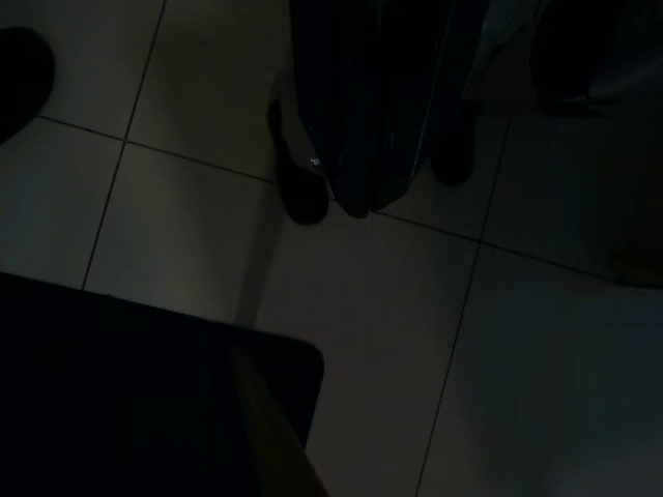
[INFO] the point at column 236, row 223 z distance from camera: 63.7 centimetres
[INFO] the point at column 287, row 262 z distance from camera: 64.6 centimetres
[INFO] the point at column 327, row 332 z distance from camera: 65.7 centimetres
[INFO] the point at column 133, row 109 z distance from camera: 61.6 centimetres
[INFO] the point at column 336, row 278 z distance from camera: 65.5 centimetres
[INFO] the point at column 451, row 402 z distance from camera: 68.5 centimetres
